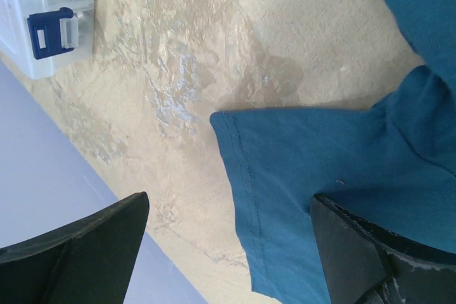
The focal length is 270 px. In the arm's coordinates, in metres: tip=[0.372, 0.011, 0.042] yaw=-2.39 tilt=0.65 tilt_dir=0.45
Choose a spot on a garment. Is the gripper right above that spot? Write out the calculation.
Garment: at (404, 159)
Spot straight below the gripper: (256, 172)
Error right in the picture ≈ 0.069 m
Error up in the picture ≈ 0.044 m
Picture right, in the arm's axes = (cos(yaw), sin(yaw)) = (cos(-2.39), sin(-2.39)) = (-0.731, -0.683)
Picture up, in the arm's axes = (-sin(yaw), cos(yaw)) = (0.683, -0.731)
Move = error right × picture right + error up × picture up = 0.069 × (-0.731, -0.683) + 0.044 × (0.683, -0.731) = (-0.020, -0.079) m
New position = tip + move = (0.372, 0.011) + (-0.020, -0.079) = (0.352, -0.068) m
Distance to move = √((-0.020)² + (-0.079)²) = 0.081 m
Lined up (within 0.02 m)? 0.081 ≥ 0.02, so no
